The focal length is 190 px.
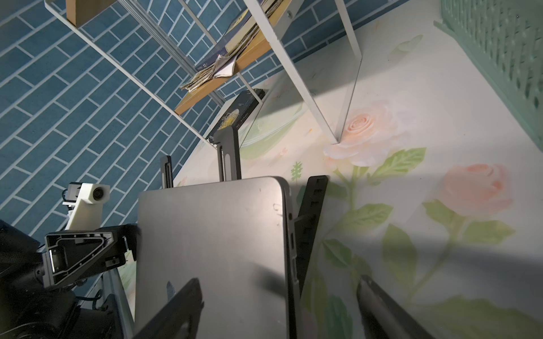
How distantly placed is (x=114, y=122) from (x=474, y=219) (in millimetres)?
878

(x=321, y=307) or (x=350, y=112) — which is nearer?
(x=321, y=307)

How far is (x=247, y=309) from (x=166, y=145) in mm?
783

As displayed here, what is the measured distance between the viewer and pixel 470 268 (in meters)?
0.139

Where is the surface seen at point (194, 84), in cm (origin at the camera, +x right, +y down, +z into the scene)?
(-14.6, -15.7, 35.1)

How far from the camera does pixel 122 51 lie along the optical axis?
0.669 m

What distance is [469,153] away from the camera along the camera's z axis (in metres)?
0.178

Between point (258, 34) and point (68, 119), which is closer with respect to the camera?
point (258, 34)

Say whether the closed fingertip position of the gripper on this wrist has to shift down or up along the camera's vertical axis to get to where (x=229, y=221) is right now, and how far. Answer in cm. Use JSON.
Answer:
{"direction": "up", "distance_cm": 2.1}

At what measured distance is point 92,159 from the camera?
0.608 meters

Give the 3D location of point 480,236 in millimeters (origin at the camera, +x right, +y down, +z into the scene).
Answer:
(157, 43, 145)

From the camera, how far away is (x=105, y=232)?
0.264 meters

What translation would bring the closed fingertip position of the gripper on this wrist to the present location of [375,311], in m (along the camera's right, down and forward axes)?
(0.040, 0.000, -0.019)

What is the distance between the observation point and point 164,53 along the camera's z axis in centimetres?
76.2

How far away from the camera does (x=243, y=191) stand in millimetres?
123

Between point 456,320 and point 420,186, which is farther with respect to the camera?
point 420,186

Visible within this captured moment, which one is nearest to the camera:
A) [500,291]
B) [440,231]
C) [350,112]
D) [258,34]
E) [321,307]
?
[500,291]

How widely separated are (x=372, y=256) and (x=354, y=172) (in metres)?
0.099

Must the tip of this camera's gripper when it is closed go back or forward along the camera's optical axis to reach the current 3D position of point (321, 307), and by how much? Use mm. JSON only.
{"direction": "forward", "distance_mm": 88}

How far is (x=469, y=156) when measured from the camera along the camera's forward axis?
177mm

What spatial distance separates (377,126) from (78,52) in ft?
2.821

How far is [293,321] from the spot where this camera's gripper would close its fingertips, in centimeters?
1.9

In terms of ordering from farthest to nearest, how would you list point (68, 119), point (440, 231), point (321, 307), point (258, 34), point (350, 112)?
1. point (68, 119)
2. point (350, 112)
3. point (258, 34)
4. point (321, 307)
5. point (440, 231)

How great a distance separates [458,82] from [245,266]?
0.300m

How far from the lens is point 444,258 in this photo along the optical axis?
0.151 meters

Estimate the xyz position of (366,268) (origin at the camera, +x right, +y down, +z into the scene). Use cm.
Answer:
(8.6, 8.1, 17.9)

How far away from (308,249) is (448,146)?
176 mm
